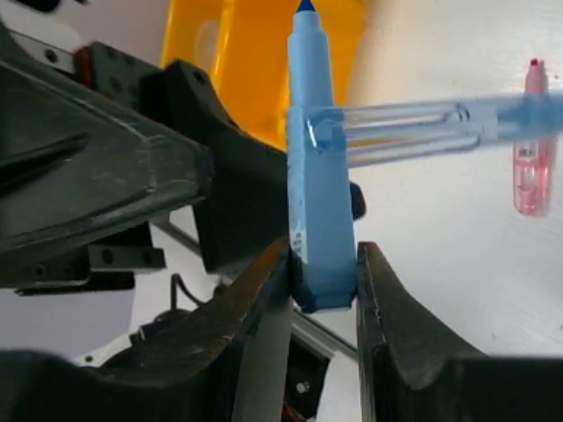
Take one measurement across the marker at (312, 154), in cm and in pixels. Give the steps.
Physical size ≈ 1.4 cm
Edge pixels: (288, 156), (346, 152)
Size in pixels = sqrt((346 - 288)^2 + (156 - 152)^2) = 58 px
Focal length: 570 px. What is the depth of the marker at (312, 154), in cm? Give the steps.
Distance = focal length * physical size / size in pixels = 570 * 1.4 / 58 = 13.8 cm
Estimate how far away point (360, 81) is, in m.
0.549
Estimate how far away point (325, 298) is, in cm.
12.9
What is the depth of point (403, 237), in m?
0.511
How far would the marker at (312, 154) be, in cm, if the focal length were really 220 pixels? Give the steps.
Distance = focal length * physical size / size in pixels = 220 * 1.4 / 58 = 5.3 cm
